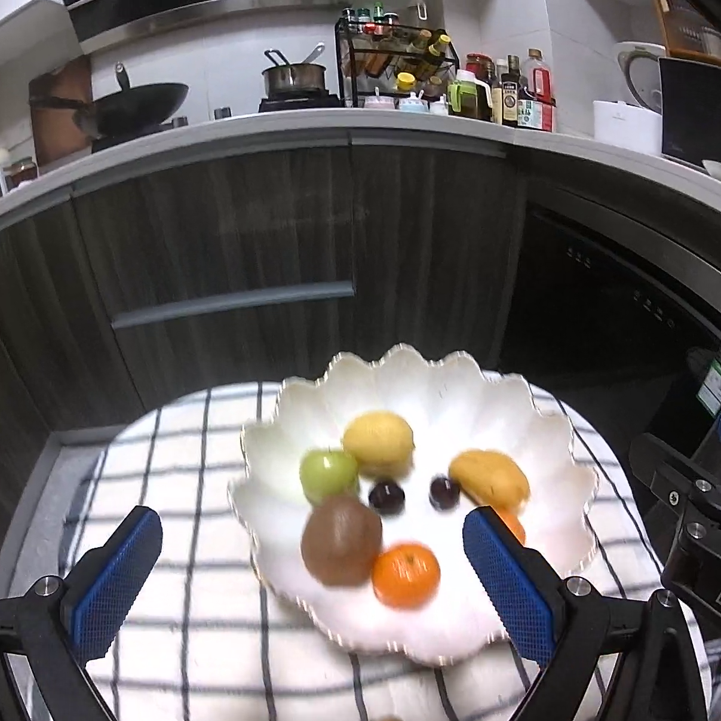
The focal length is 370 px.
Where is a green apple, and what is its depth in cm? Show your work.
Location: (328, 472)
Edge pixels: (300, 481), (357, 464)
Size in pixels = sqrt((357 - 300)**2 + (481 - 464)**2) = 59 px
Real size ~ 4.7 cm
Distance = focal length * real size / size in pixels = 370 * 4.7 / 59 = 29.5 cm
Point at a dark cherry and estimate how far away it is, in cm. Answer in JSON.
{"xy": [387, 499], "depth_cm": 28.5}
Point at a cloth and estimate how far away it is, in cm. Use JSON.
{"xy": [215, 674], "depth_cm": 20.4}
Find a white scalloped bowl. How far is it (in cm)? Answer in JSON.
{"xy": [454, 410], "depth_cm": 35.5}
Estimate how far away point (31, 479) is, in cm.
85.1
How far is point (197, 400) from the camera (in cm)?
43.7
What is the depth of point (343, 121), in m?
0.54
